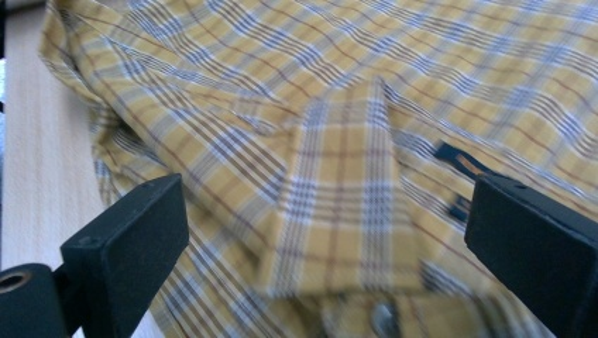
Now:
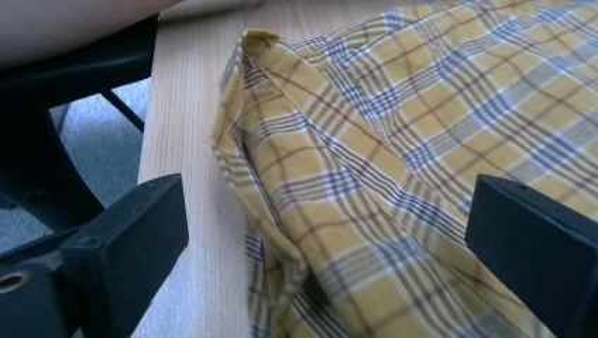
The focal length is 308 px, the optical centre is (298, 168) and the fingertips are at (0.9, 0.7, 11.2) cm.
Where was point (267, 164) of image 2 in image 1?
[85, 66]
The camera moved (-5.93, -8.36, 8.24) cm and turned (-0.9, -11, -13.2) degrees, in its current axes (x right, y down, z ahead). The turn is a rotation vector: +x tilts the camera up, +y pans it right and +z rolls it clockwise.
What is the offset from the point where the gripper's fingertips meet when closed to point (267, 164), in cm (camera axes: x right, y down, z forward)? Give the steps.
In image 1: (85, 66)
Lens distortion: small
With the camera's turn undone = (85, 66) rotated by (0.9, 11, 13.2) degrees = (187, 35)
Shift in y = 35 - 164 = -129 px
Pixels from centre = 35 - 168 = -133 px
Depth = (focal length × move down - pixels from centre × move ahead) / shift = (308 × (-8.36) - (-133) × 8.24) / (-129) = (-2574.88 - (-1095.92)) / (-129) = -1478.96 / (-129) = 11.5 cm
Right of the camera = (x - centre x) × depth / focal length = (267 - 298) × 11.5 / 308 = -1.2 cm
Down from the camera = (y - centre y) × depth / focal length = (164 - 168) × 11.5 / 308 = -0.1 cm
Offset = (right, down, depth) - fingertips = (-1.2, -0.1, 11.5) - (0.9, 0.7, 11.2) = (-2.1, -0.8, 0.3) cm
Is that point where the fingertips would close? maybe
